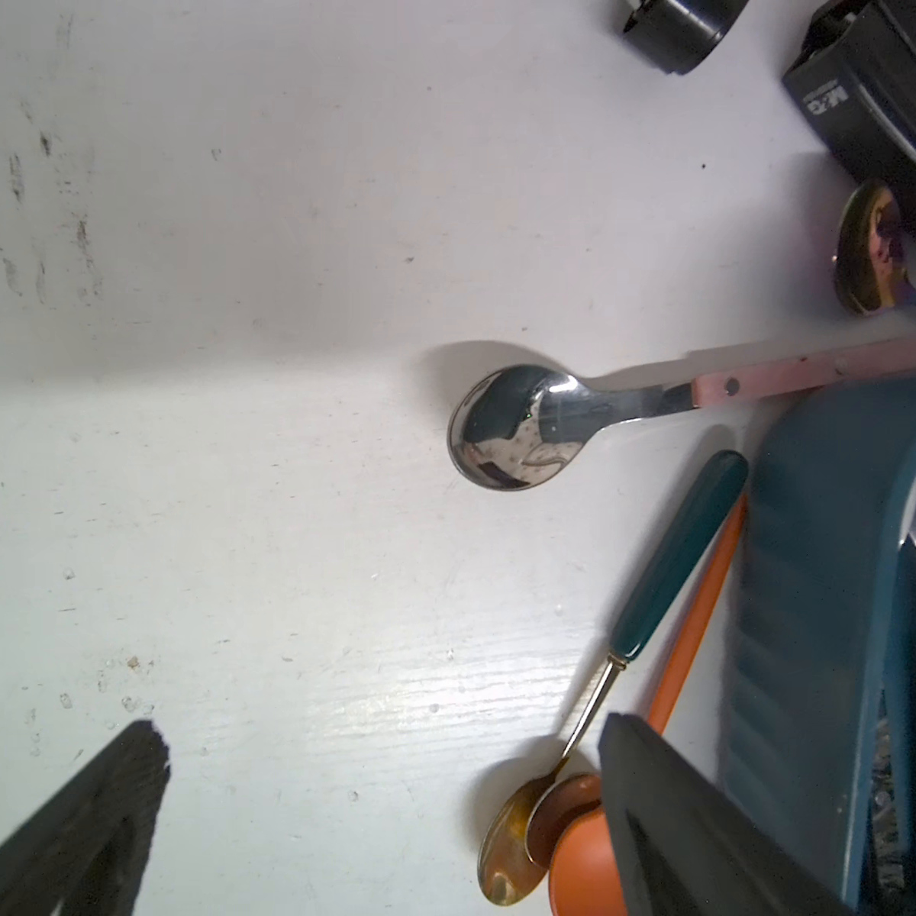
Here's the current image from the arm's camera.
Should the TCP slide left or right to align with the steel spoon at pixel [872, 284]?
Right
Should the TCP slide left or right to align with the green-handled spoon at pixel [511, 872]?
Right
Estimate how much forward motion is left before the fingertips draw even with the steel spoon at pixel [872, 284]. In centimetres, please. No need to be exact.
13 cm
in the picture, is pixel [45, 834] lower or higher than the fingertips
Lower
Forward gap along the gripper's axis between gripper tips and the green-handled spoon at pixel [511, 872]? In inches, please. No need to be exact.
2 in
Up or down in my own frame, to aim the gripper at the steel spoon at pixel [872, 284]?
Up
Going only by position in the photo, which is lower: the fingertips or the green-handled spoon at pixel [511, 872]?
The green-handled spoon at pixel [511, 872]
